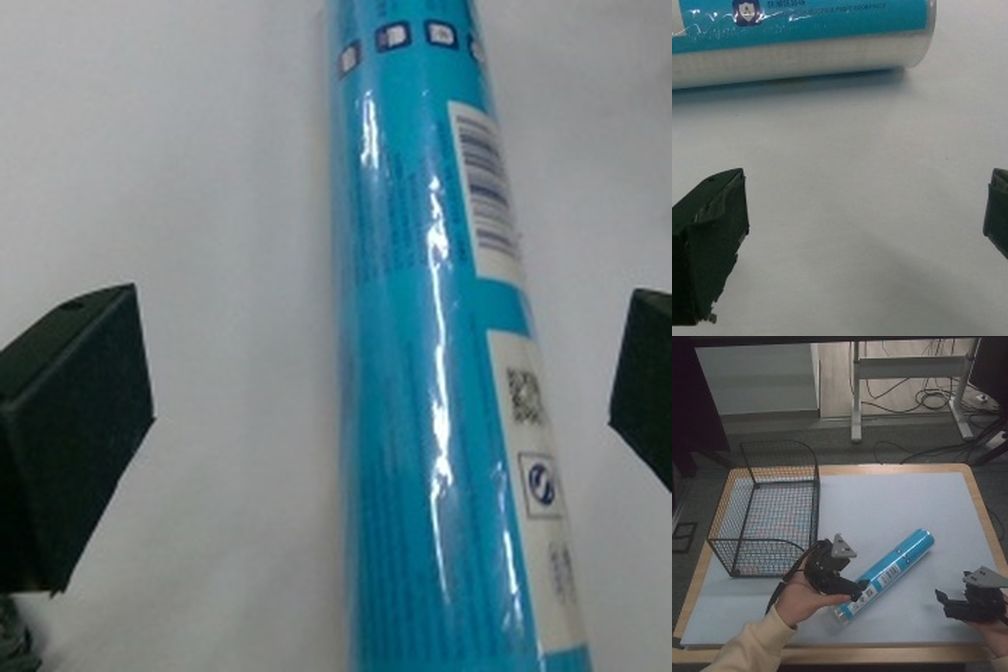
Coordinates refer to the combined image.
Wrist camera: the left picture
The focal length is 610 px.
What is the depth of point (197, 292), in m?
0.223
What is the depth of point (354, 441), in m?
0.164
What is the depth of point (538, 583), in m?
0.137
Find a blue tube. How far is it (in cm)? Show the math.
Pixel: (441, 365)
Opposite edges: (343, 340), (534, 333)
Size in pixels = sqrt((534 - 343)^2 + (340 - 333)^2) = 191 px
Actual size: about 5.3 cm
Depth = focal length * actual size / size in pixels = 610 * 5.3 / 191 = 16.9 cm
